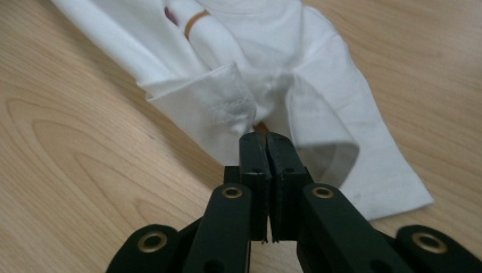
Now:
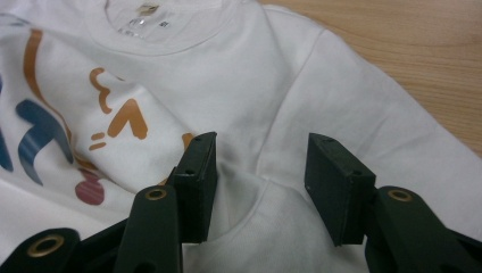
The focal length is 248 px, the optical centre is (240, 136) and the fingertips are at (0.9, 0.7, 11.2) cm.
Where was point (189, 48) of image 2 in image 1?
[240, 13]
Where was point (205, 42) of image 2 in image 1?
[253, 14]
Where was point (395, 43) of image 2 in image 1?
[387, 44]
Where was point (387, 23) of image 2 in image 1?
[386, 30]
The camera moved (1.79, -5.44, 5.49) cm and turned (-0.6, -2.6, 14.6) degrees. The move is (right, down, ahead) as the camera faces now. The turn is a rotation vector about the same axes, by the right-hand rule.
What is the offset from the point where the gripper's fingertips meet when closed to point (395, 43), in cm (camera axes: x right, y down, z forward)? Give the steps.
Same point in image 1: (387, 44)
Lens distortion: small
Corrected for the turn = (387, 44) rotated by (0.6, 2.6, -14.6) degrees = (374, 2)
Disparity in y = 2 - 43 = -41 px
Pixels from centre = 2 - 136 = -134 px
Depth = (focal length × move down - pixels from centre × move ahead) / disparity = (248 × (-5.44) - (-134) × 5.49) / (-41) = (-1349.12 - (-735.66)) / (-41) = -613.46 / (-41) = 15.0 cm
Right of the camera = (x - centre x) × depth / focal length = (395 - 240) × 15.0 / 248 = 9.4 cm
Down from the camera = (y - centre y) × depth / focal length = (43 - 136) × 15.0 / 248 = -5.6 cm
Offset = (right, down, depth) - fingertips = (9.4, -5.6, 15.0) - (0.9, 0.7, 11.2) = (8.5, -6.3, 3.8) cm
Is that point where the fingertips would close? no
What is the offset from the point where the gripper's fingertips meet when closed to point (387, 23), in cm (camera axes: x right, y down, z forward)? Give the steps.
Same point in image 1: (386, 30)
Lens distortion: small
Corrected for the turn = (386, 30) rotated by (0.6, 2.6, -14.6) degrees = (369, -12)
Disparity in y = -12 - 23 = -35 px
Pixels from centre = -12 - 136 = -148 px
Depth = (focal length × move down - pixels from centre × move ahead) / disparity = (248 × (-5.44) - (-148) × 5.49) / (-35) = (-1349.12 - (-812.52)) / (-35) = -536.6 / (-35) = 15.3 cm
Right of the camera = (x - centre x) × depth / focal length = (387 - 240) × 15.3 / 248 = 9.1 cm
Down from the camera = (y - centre y) × depth / focal length = (23 - 136) × 15.3 / 248 = -7.0 cm
Offset = (right, down, depth) - fingertips = (9.1, -7.0, 15.3) - (0.9, 0.7, 11.2) = (8.2, -7.7, 4.1) cm
Is that point where the fingertips would close? no
